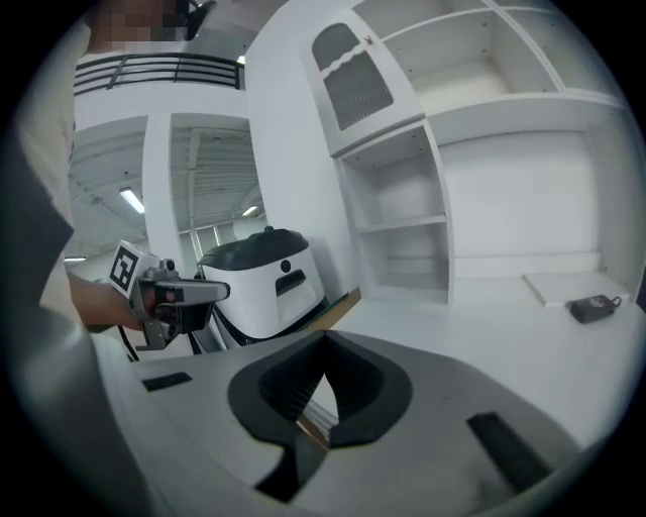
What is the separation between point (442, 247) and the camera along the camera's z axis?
50.8 centimetres

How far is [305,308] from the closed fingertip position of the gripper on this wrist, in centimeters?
63.4

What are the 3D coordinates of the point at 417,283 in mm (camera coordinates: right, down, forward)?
(360, 110, 527)

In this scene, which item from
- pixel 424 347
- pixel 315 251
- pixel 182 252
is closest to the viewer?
pixel 424 347

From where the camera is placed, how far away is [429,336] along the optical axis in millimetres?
284

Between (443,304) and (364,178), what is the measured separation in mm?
514

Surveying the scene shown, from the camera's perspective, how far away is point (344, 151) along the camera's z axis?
0.423 meters

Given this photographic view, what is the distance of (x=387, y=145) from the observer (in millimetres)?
379

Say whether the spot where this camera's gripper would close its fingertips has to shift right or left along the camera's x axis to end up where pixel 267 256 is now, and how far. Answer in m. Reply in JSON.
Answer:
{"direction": "left", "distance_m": 0.219}

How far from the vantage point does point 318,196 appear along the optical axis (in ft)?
2.843

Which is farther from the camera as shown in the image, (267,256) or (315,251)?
(315,251)

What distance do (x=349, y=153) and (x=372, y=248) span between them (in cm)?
34.3

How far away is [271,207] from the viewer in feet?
4.213

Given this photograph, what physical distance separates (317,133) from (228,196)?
4113mm

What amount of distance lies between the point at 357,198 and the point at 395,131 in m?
0.239

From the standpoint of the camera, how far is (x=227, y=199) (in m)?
3.873

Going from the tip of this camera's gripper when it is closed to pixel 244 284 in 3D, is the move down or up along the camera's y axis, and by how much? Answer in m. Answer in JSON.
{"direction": "down", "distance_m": 0.058}

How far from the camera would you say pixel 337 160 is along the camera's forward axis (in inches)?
17.80

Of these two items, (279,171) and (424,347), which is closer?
(424,347)

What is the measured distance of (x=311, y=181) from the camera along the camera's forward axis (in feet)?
2.858

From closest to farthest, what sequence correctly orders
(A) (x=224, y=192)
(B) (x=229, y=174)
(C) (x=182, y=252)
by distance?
(B) (x=229, y=174) < (A) (x=224, y=192) < (C) (x=182, y=252)

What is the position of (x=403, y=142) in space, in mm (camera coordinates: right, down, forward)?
(237, -334, 362)

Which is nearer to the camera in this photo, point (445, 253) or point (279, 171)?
point (445, 253)

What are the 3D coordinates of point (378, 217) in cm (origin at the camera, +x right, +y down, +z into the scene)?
(22.7, -15.6, 60.8)

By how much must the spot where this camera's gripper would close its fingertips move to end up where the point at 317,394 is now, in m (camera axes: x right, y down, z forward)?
(-0.005, 0.206, 0.116)

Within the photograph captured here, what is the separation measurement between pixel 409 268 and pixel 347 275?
35.8cm

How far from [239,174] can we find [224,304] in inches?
128.28
